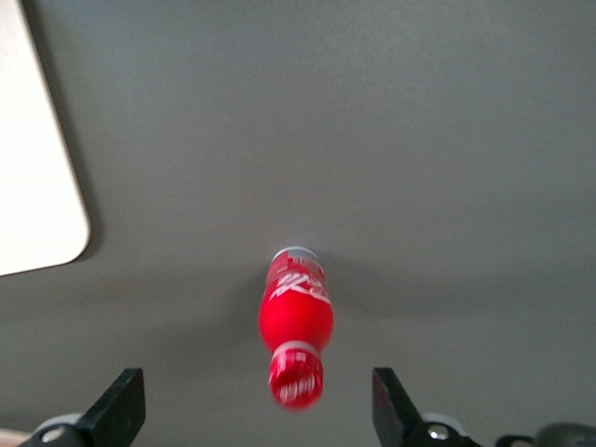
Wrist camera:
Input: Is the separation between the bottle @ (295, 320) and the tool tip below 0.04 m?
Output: no
